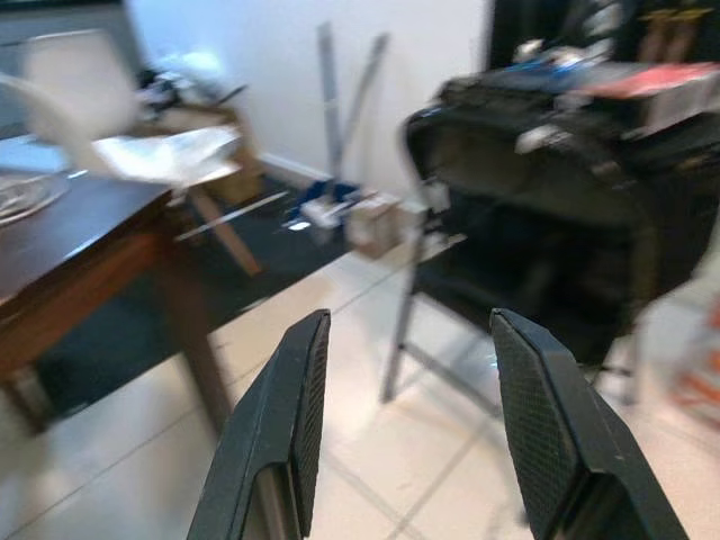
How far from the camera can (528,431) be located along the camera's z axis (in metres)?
0.08

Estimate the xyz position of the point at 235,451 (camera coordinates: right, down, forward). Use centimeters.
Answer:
(-1.9, 2.8, 6.9)

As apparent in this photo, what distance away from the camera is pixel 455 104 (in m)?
0.78

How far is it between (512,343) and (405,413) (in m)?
1.02

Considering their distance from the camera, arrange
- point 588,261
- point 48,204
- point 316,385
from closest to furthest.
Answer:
point 316,385 → point 48,204 → point 588,261

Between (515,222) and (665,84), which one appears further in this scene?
(515,222)

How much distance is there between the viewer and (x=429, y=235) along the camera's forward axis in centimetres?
92.4

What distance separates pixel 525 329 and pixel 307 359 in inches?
1.77

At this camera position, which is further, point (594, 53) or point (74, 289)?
point (594, 53)

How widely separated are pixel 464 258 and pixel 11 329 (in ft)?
2.36

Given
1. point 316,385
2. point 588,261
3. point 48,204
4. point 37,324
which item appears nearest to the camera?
point 316,385

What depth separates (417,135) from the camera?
0.81m

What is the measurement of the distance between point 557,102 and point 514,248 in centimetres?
26.3

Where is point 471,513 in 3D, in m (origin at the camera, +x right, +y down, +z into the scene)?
(0.211, 0.470, 0.857)

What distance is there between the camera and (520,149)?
670mm

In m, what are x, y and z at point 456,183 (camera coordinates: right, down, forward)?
(0.174, -0.147, 0.823)

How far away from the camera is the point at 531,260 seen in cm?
81.8

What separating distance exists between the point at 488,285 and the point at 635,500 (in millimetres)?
803

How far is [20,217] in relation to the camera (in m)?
0.55

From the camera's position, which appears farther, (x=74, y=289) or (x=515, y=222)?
(x=515, y=222)

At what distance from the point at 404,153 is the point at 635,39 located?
20.51 inches

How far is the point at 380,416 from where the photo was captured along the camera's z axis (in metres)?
1.05

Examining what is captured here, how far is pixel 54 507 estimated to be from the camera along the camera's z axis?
0.94 metres
